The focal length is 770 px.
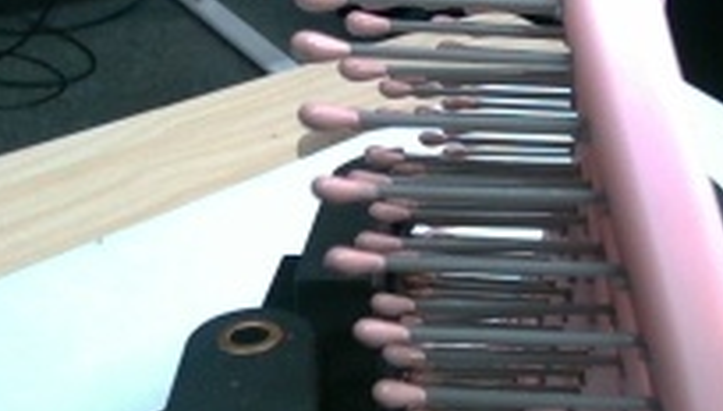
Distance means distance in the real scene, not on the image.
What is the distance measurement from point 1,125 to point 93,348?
4.227ft

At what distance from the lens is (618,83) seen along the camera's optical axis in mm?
64

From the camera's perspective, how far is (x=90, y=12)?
1.776m

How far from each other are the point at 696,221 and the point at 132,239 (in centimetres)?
30.6

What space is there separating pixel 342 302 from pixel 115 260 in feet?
0.879

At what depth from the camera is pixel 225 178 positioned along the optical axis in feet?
1.331

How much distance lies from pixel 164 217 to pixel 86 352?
7.7 centimetres

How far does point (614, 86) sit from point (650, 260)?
0.015m

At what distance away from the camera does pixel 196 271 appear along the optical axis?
0.331 m

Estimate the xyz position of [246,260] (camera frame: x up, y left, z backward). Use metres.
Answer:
(-0.023, 0.048, -0.339)

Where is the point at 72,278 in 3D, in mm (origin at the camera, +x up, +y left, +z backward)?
(-28, 113, -320)

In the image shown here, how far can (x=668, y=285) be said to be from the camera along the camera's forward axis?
61mm

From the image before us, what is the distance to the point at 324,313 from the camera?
0.266ft

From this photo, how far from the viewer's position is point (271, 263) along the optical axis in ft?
1.111

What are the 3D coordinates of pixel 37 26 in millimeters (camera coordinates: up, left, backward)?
(384, 685, -1704)

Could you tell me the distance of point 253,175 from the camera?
0.409 metres

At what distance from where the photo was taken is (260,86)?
0.476 metres

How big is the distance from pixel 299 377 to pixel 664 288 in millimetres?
32
